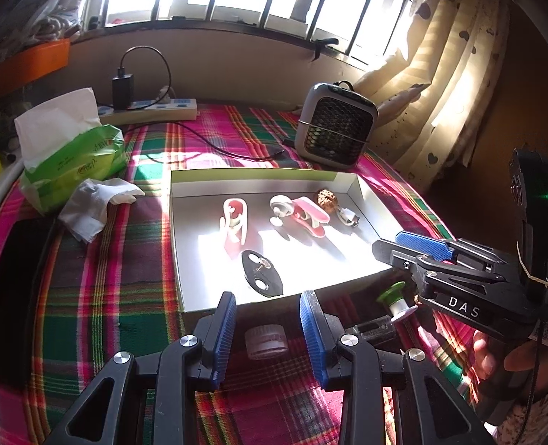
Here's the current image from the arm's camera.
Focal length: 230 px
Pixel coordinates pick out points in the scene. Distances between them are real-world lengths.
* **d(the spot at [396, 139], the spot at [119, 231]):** 0.859 meters
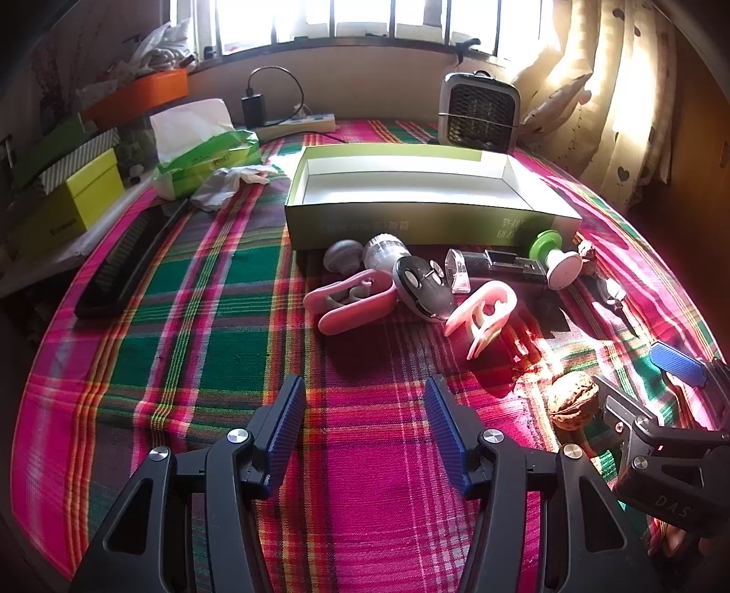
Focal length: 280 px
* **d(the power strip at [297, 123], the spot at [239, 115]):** 0.235 meters
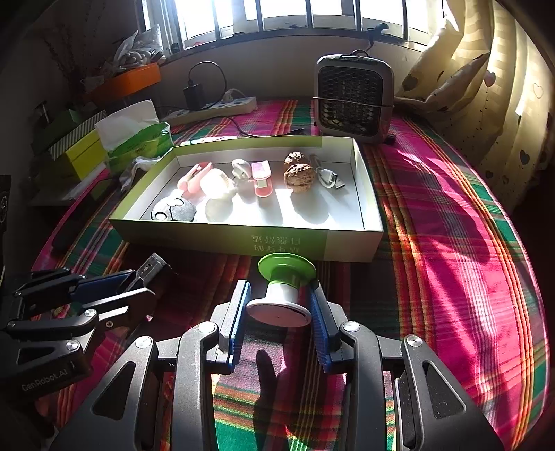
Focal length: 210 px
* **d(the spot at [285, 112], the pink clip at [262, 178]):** 0.304 meters
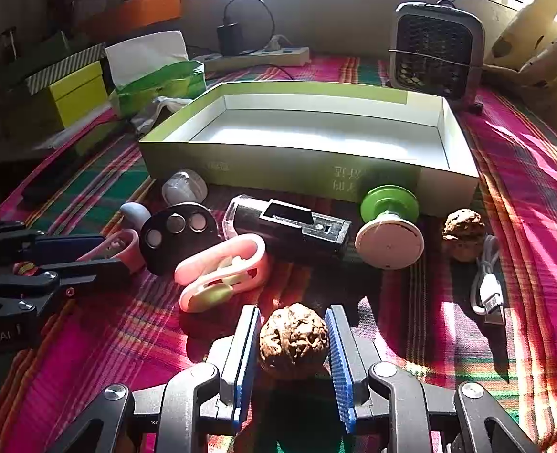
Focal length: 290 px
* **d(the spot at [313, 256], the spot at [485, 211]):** 0.133 meters
